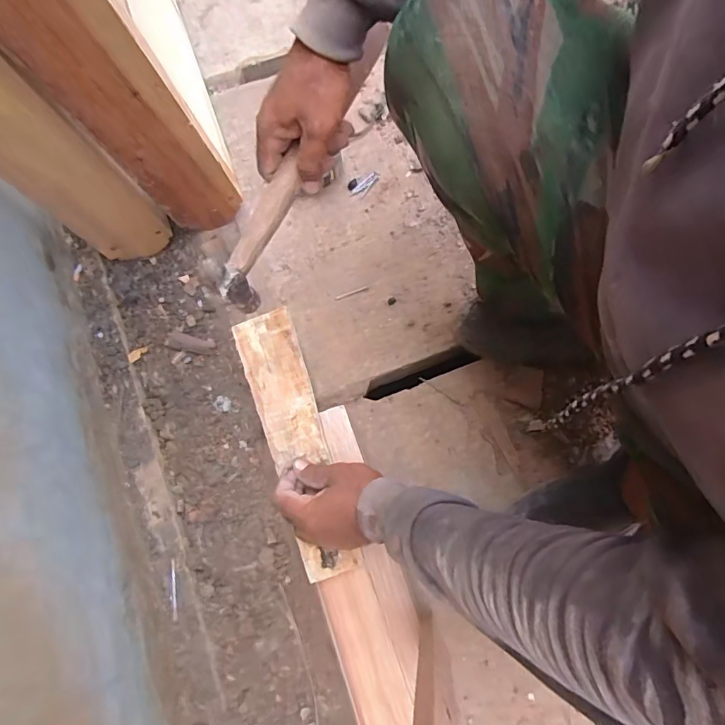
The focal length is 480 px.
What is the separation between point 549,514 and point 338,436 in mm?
279

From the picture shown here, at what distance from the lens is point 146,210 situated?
0.673 meters

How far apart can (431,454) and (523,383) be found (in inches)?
6.61

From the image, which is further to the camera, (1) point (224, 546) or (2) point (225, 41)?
(2) point (225, 41)

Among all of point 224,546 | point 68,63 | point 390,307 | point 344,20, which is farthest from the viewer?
point 390,307

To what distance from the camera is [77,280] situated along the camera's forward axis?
74.4 centimetres

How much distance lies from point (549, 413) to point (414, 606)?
12.45 inches

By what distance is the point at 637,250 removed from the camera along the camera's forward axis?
258 millimetres

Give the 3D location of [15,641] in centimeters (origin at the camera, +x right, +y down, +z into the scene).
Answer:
(-26.8, 21.5, 37.0)

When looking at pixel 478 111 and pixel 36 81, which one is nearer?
pixel 478 111

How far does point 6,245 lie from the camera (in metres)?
0.572

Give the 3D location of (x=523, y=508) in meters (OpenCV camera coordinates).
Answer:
(0.203, 0.183, 0.604)

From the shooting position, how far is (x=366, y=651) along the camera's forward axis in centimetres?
55.6

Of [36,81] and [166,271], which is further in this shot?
[166,271]

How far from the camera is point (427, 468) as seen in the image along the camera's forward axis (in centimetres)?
66.2

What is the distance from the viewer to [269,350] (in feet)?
2.070

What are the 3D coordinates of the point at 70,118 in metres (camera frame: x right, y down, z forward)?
(-0.306, -0.257, 0.504)

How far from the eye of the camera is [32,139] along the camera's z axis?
0.513 metres

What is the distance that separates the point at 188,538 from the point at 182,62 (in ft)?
2.985

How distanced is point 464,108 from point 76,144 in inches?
17.24

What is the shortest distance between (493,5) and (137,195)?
0.497 metres

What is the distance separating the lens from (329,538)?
515mm

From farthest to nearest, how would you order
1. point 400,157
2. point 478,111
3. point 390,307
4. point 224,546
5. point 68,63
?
point 400,157 > point 390,307 > point 224,546 > point 68,63 > point 478,111
